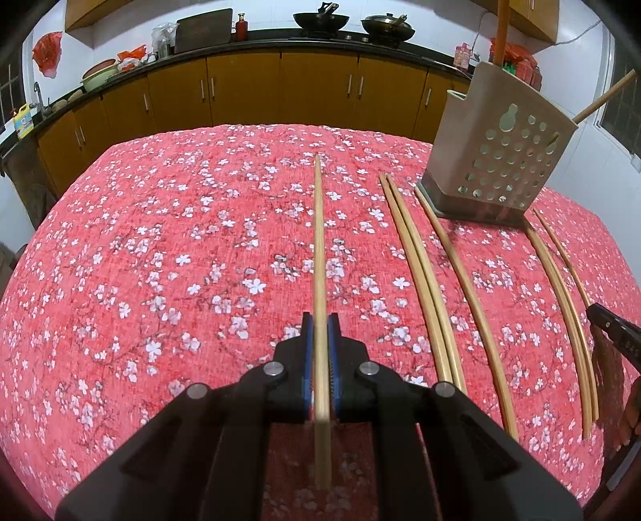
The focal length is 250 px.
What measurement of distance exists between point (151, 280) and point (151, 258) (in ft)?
0.066

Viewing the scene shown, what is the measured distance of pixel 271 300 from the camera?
13.5 cm

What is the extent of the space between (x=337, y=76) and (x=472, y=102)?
1146mm

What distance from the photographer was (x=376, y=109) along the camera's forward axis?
109.6cm

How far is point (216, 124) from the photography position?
3.621ft

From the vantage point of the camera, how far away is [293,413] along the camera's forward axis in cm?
6.4

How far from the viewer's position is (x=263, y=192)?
0.645 ft

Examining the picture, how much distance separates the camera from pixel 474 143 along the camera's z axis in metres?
0.141

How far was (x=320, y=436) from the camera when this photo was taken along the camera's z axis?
8.1cm

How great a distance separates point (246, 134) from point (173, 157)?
0.097 m

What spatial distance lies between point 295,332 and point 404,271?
3.21 inches

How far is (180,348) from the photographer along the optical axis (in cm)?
11.0

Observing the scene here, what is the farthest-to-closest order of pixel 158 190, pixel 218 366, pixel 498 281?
pixel 158 190
pixel 498 281
pixel 218 366

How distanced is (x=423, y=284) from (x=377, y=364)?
8.3 centimetres

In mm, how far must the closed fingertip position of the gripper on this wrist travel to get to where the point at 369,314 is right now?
29

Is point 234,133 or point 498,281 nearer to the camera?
point 498,281

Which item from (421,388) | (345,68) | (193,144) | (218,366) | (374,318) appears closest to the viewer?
(421,388)

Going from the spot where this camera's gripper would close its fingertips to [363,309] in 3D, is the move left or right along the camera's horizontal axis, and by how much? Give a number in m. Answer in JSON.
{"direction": "right", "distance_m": 0.025}

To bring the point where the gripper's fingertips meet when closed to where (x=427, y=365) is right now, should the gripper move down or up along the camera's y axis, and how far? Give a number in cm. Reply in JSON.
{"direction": "down", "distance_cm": 2.2}

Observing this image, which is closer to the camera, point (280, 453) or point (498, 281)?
point (280, 453)

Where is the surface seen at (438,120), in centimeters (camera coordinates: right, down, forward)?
(67.8, -80.4, 111.4)

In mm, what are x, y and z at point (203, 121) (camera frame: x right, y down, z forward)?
(-632, -760, 1075)

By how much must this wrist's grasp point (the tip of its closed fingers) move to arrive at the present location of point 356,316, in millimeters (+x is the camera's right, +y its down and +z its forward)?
(21, -4, 3)

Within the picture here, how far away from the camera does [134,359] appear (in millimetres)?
101

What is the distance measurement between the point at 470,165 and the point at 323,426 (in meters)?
0.198

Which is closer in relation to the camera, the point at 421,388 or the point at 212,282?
the point at 421,388

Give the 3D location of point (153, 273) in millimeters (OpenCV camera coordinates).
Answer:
(-110, 8, 137)
